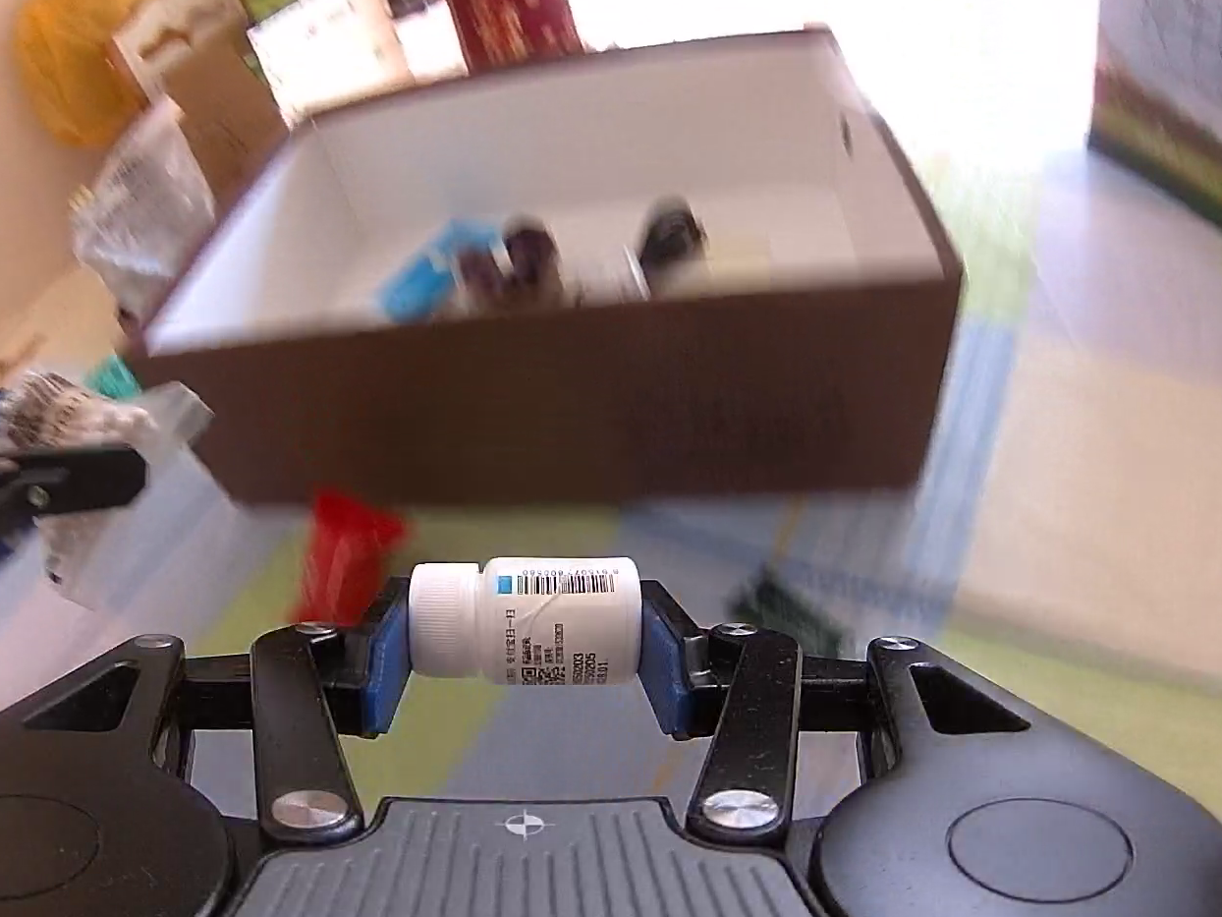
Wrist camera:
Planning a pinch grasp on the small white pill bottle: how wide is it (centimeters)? The span of the small white pill bottle from edge to edge is 2.1 centimetres.
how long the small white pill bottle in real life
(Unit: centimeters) Taking its longest dimension, the small white pill bottle measures about 3.7 centimetres.
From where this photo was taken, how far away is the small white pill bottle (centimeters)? The depth of the small white pill bottle is 11.5 centimetres.
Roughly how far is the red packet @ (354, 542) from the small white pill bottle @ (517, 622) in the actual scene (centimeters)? The small white pill bottle @ (517, 622) lies at a distance from the red packet @ (354, 542) of about 19.7 centimetres.
